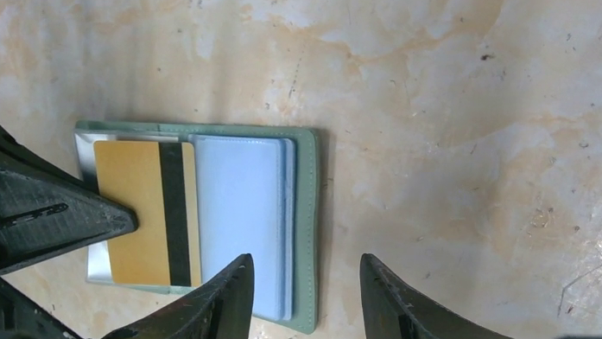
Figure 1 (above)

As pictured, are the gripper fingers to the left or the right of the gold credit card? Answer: Right
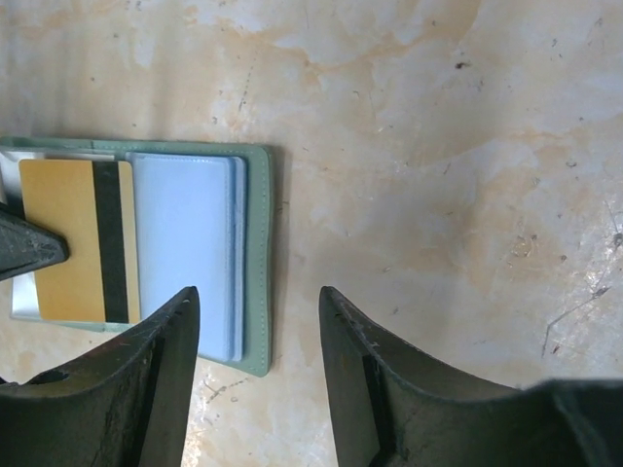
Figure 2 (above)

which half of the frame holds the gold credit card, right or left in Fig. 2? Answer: Left
